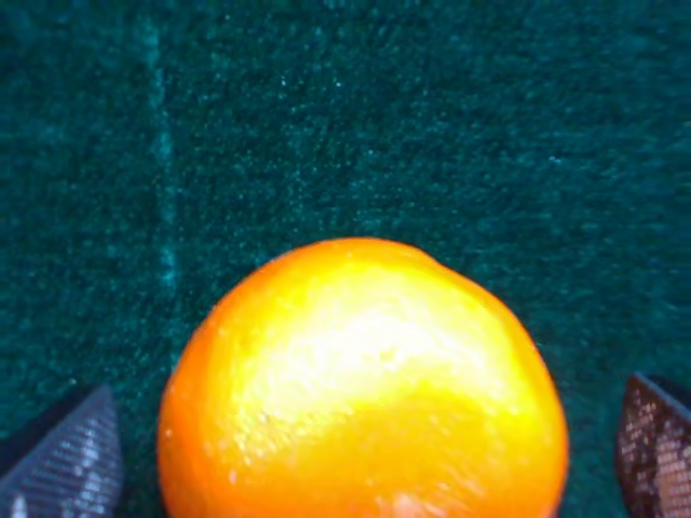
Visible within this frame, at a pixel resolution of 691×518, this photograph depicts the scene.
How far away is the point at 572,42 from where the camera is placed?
160mm

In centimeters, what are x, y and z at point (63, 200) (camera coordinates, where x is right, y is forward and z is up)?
(-6.5, 15.0, 1.4)

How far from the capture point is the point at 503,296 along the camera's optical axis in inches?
6.34

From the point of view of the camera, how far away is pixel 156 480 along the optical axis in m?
0.154

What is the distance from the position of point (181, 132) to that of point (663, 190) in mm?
118

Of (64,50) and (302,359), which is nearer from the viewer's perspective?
(302,359)

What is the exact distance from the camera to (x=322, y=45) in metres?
0.155

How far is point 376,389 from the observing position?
0.098 metres

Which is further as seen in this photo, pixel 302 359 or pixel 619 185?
pixel 619 185

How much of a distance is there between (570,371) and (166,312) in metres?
0.099

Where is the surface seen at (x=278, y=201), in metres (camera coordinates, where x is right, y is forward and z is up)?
(-0.017, 0.155, 0.014)

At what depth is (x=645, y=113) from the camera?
6.43 inches

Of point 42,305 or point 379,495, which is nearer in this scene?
point 379,495

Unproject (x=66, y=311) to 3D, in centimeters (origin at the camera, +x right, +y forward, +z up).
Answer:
(-6.4, 15.1, -1.2)

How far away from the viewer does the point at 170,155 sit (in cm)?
15.2

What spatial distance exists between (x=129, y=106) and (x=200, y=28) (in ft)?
0.079

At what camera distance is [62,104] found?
0.150m

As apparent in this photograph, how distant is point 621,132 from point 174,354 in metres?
0.120

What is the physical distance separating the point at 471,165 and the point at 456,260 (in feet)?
0.076

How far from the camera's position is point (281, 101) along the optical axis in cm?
15.4

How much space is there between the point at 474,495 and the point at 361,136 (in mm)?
89
